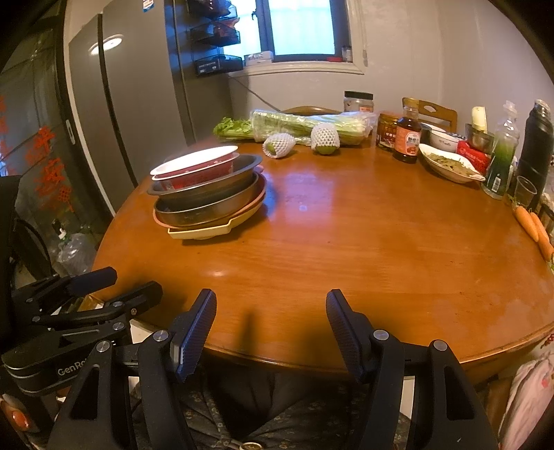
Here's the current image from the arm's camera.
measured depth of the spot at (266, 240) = 9.5 inches.
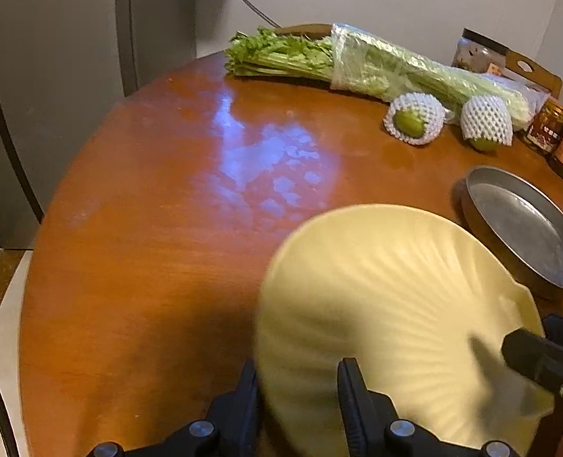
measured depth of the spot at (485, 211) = 8.9 inches.
